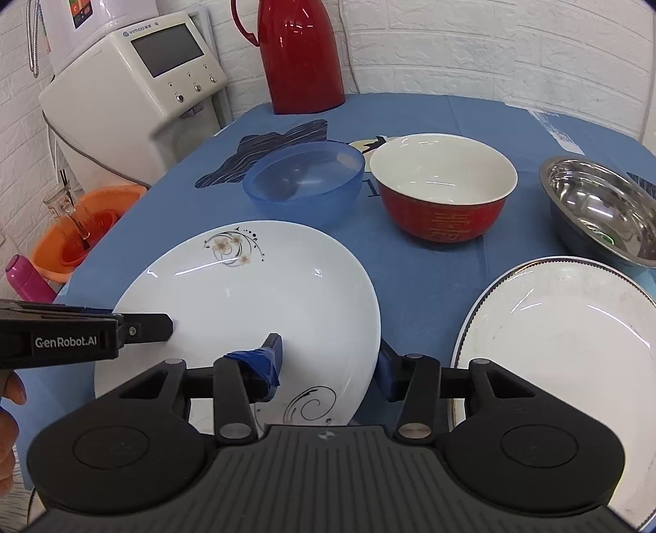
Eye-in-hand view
Of the two, the point at (372,351) and the point at (82,375), the one nearest the camera is the point at (372,351).
Relative to the camera, the point at (301,334) sits at a depth of 0.15 metres.
The point at (75,212) appears at a camera distance of 0.48 metres.
Of the point at (464,362) and the point at (94,240), the more remote from the camera is the point at (94,240).
The point at (569,115) is at a depth of 0.41 metres.
